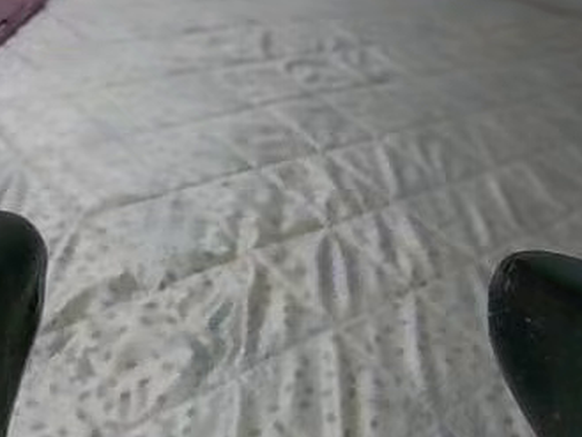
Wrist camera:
- relative depth the spot at <260, 232> wrt the spot at <296, 430>: 16.4 cm
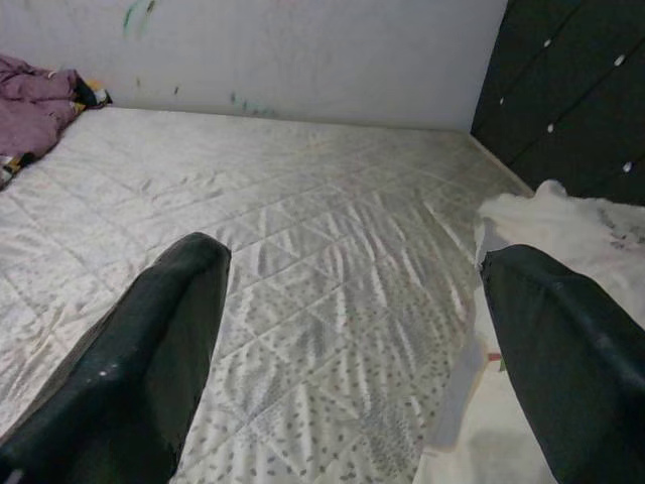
- relative depth the spot at <58, 242> wrt the spot at <294, 458>: 28.6 cm
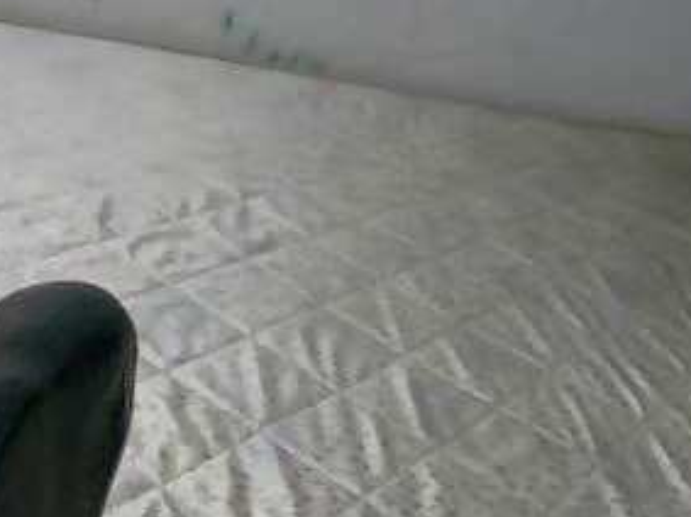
- relative depth the spot at <267, 59> wrt the spot at <413, 410>: 72.1 cm
